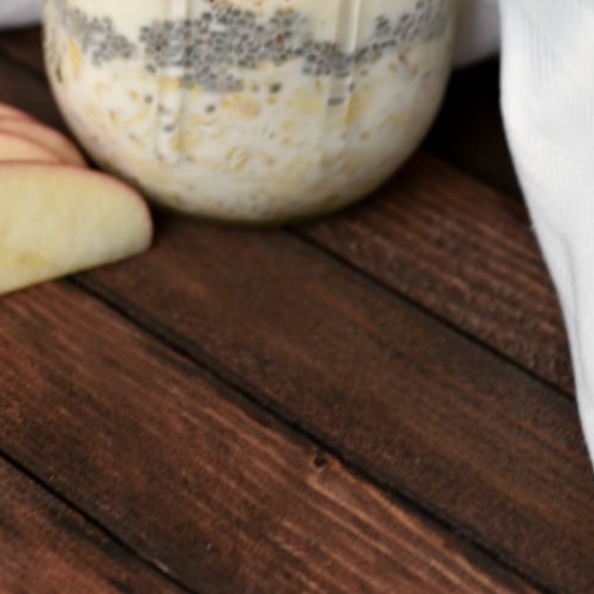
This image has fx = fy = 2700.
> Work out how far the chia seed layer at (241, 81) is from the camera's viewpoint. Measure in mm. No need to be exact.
491
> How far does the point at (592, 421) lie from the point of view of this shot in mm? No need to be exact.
471
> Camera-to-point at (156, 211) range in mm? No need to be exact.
523
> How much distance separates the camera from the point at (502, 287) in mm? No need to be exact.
514
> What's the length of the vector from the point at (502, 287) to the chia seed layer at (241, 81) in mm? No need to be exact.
68
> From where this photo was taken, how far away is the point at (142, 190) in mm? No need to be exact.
518
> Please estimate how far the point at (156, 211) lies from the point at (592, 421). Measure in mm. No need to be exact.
98
